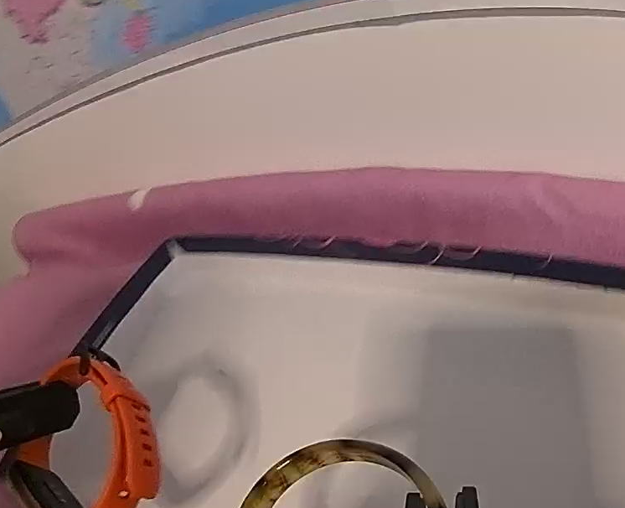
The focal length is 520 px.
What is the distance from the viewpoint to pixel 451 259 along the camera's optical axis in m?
0.234

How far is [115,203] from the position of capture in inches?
18.24

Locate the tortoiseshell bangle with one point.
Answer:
(266, 506)

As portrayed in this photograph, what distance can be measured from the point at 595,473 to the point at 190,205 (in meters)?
0.340

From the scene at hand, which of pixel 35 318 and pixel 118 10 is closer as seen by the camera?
pixel 118 10

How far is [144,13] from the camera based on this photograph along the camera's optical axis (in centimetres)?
34.3

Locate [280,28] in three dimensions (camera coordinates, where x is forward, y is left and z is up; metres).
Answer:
(0.302, 0.027, 0.142)

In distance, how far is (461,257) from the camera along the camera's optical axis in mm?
230

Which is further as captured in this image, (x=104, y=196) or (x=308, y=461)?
(x=104, y=196)

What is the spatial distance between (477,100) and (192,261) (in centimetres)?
20.0

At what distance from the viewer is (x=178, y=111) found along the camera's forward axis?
1.261ft

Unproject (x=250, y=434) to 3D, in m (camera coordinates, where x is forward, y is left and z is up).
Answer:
(0.221, 0.030, -0.079)

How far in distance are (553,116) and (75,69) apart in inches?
15.29

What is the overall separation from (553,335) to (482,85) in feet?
0.465

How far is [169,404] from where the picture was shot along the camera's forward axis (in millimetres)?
256

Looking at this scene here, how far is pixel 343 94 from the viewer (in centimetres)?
30.9

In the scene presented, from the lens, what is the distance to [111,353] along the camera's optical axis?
296mm

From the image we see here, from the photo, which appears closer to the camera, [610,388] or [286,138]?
[610,388]
